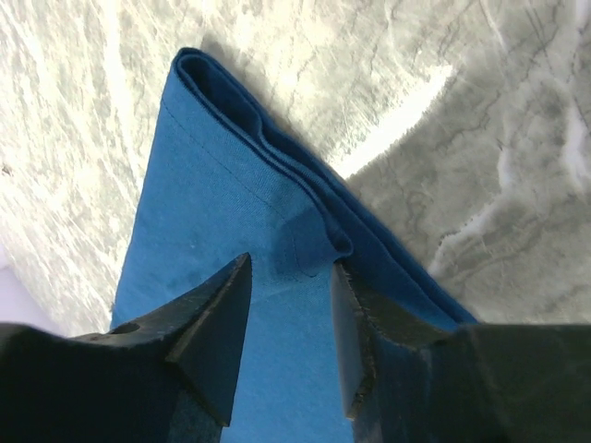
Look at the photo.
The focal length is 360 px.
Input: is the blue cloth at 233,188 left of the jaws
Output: yes
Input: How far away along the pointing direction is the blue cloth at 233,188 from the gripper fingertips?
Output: 0.027 m or so.
